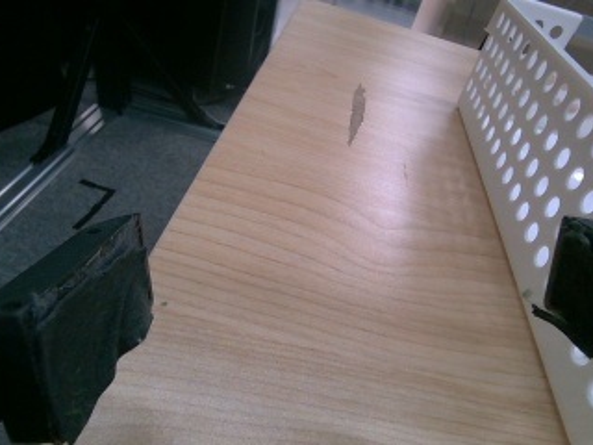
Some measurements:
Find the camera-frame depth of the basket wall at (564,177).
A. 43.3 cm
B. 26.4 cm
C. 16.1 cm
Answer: C
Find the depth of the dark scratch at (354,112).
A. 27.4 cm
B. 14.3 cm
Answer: A
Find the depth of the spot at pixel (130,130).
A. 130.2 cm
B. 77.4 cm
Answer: A
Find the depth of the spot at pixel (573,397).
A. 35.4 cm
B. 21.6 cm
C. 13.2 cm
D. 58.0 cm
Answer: C
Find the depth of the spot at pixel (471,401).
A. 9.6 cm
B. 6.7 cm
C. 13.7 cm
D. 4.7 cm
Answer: C
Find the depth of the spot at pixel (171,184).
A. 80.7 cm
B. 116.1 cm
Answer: B
